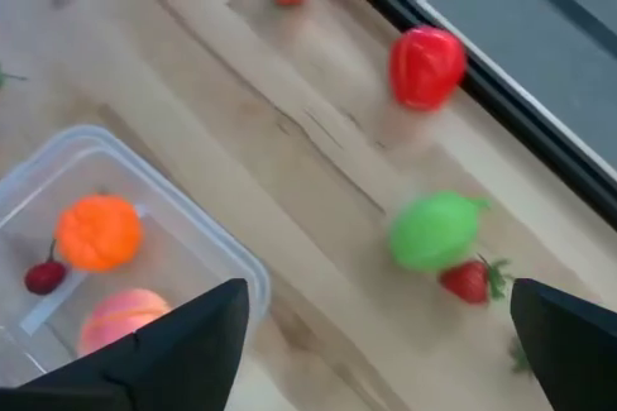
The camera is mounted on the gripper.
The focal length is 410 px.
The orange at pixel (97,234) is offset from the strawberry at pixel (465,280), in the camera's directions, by 245 mm to the left, 32 mm up and 23 mm back.
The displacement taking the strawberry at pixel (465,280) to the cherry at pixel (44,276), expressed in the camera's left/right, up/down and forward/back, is 288 mm to the left, 4 mm up and 11 mm back.
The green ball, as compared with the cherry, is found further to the right in the image.
